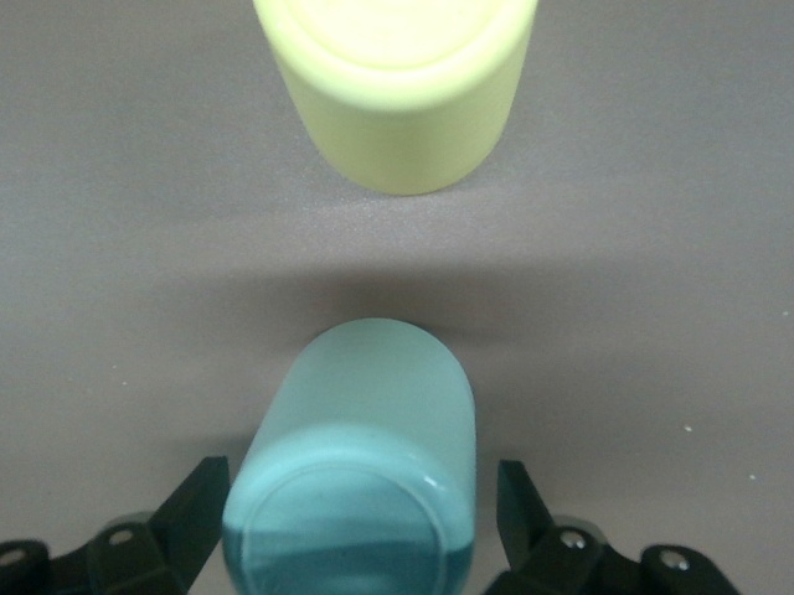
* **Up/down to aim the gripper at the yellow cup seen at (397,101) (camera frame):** up
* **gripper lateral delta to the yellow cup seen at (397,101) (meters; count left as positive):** -0.010
